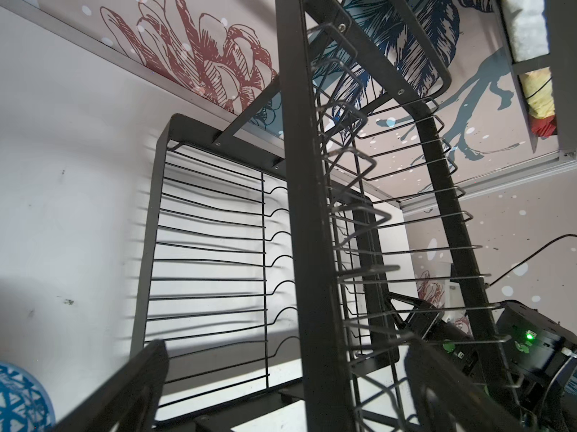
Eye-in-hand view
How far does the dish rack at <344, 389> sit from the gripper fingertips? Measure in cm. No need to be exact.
3 cm
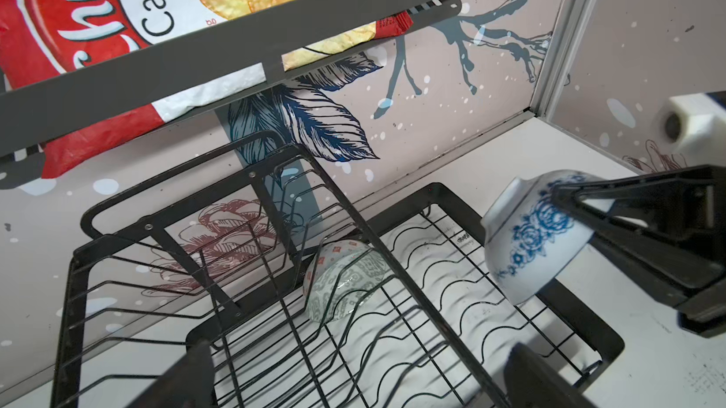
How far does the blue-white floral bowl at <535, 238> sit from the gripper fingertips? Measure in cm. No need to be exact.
17 cm
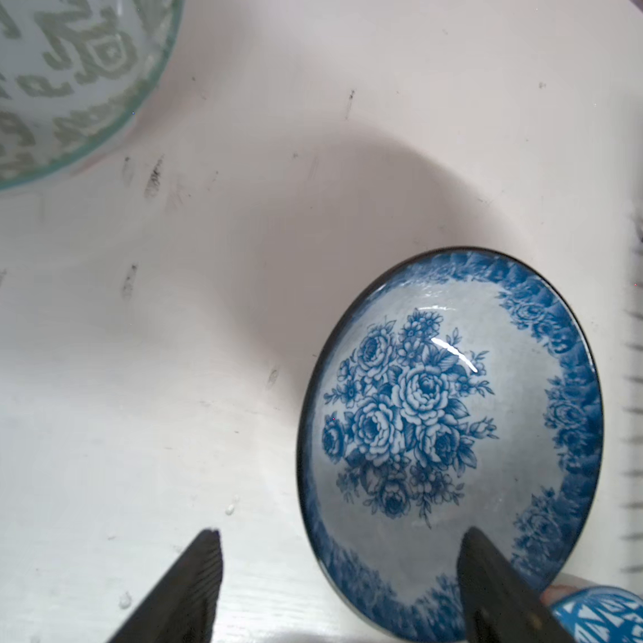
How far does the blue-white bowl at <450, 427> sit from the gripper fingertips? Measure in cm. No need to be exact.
9 cm
